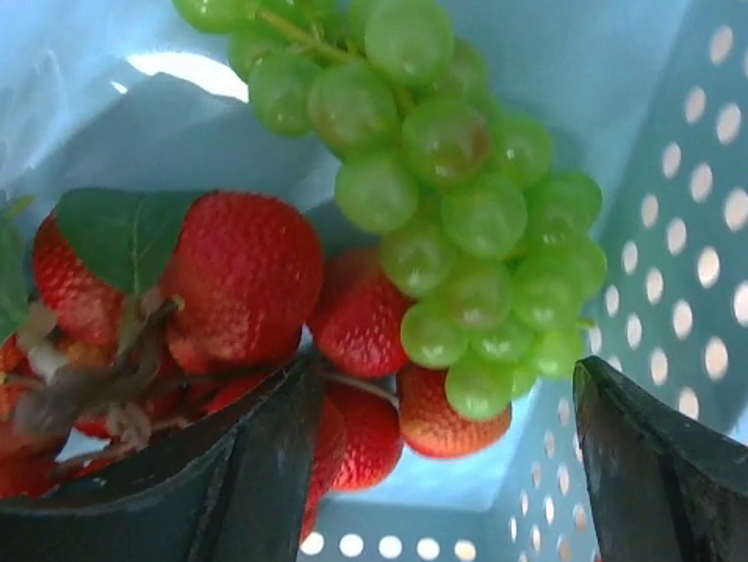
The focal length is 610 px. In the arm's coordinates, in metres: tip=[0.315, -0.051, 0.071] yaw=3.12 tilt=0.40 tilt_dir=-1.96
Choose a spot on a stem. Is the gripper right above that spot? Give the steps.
Stem: at (370, 387)
Going straight down, the gripper lands at: (443, 350)
Gap right in the picture ≈ -0.019 m
Gap up in the picture ≈ -0.027 m
Picture right, in the arm's axes = (cos(yaw), sin(yaw)) = (cos(3.12), sin(3.12)) = (-1.000, 0.022)
Picture up, in the arm's axes = (-sin(yaw), cos(yaw)) = (-0.022, -1.000)
Move = gap right * picture right + gap up * picture up = -0.019 * (-1.000, 0.022) + (-0.027) * (-0.022, -1.000) = (0.020, 0.027) m
Target = tip + move = (0.315, -0.051) + (0.020, 0.027) = (0.335, -0.024) m
Length of the move = sqrt(0.020^2 + 0.027^2) = 0.034 m
Lined up (within 0.02 m)? 0.034 >= 0.02, so no
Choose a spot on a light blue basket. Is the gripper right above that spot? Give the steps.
Light blue basket: at (733, 64)
Going straight down, the gripper lands at: (443, 350)
Gap right in the picture ≈ 0.069 m
Gap up in the picture ≈ 0.065 m
Picture right, in the arm's axes = (cos(yaw), sin(yaw)) = (cos(3.12), sin(3.12)) = (-1.000, 0.022)
Picture up, in the arm's axes = (-sin(yaw), cos(yaw)) = (-0.022, -1.000)
Move = gap right * picture right + gap up * picture up = 0.069 * (-1.000, 0.022) + 0.065 * (-0.022, -1.000) = (-0.070, -0.063) m
Target = tip + move = (0.315, -0.051) + (-0.070, -0.063) = (0.245, -0.114) m
Length of the move = sqrt((-0.070)^2 + (-0.063)^2) = 0.094 m
Lined up (within 0.02 m)? 0.094 >= 0.02, so no
